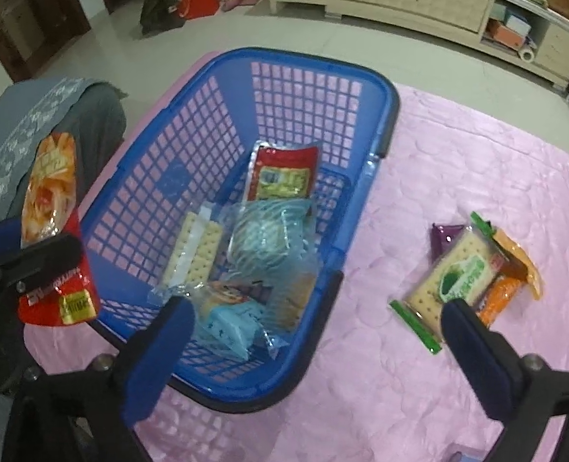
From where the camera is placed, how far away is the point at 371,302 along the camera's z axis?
0.264 meters

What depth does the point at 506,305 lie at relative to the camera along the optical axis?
24.1 cm

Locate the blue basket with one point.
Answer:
[349,214]

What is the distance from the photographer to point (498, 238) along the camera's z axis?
0.248 m

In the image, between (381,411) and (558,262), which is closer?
(381,411)

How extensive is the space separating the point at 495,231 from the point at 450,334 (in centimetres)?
22.9

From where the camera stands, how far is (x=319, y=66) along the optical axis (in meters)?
0.231

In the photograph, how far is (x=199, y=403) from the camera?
0.424ft

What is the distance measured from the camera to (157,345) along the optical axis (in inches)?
3.27

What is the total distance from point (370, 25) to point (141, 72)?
4.008ft

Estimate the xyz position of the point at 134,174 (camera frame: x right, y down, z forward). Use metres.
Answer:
(-0.120, -0.042, 0.211)

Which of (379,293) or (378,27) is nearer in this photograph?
(379,293)

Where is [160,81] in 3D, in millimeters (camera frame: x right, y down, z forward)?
(-605, -686, 1186)

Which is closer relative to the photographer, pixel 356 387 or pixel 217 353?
pixel 217 353

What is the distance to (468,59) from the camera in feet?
3.514

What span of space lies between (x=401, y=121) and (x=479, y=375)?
359mm

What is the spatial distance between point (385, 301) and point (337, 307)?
46 mm

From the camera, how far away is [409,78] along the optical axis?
1.027 meters
